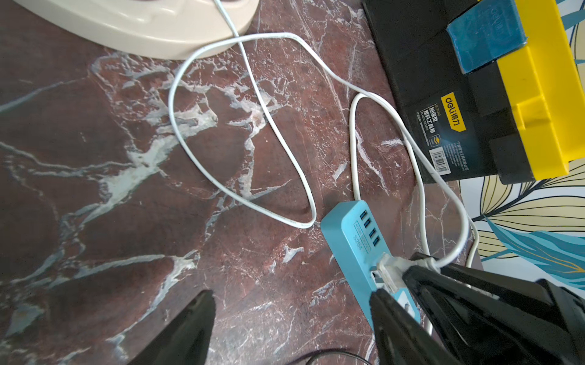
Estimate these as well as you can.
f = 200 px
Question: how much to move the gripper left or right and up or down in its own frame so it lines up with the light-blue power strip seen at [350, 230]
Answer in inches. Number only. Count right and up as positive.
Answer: +2.3, -1.7

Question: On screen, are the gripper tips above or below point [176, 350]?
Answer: above

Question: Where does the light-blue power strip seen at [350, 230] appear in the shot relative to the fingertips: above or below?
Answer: above

